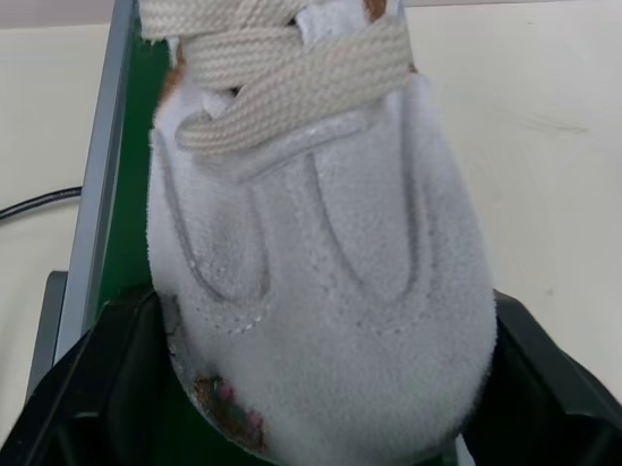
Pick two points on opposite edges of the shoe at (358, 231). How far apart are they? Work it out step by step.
Real size ≈ 5.6 cm
Edges: (149, 238), (477, 228)
Size in pixels = sqrt((477 - 149)^2 + (238 - 228)^2) = 328 px
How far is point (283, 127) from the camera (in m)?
0.068
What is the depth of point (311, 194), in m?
0.069
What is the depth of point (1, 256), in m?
0.200
